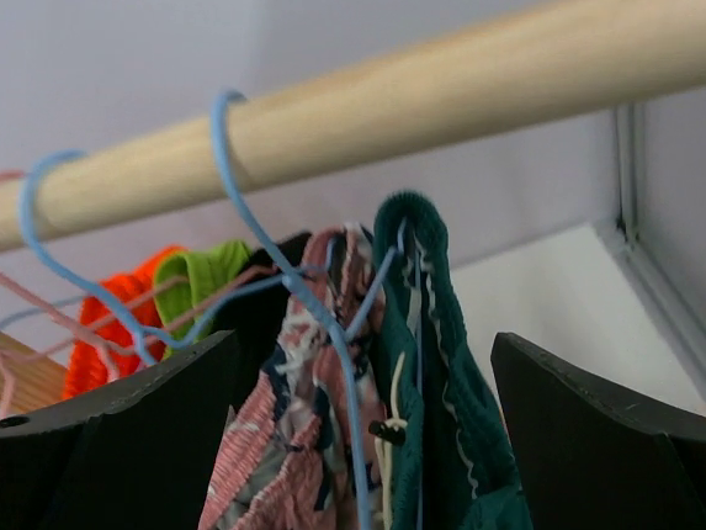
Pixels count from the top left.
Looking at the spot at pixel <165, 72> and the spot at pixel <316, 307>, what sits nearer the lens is the spot at pixel <316, 307>.
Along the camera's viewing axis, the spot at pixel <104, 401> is 83 mm out.
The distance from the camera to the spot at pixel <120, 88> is 569 mm.
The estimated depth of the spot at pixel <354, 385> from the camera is 320 mm.
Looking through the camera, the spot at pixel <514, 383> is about 114 mm away.
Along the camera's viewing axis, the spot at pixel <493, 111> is 118 mm out.
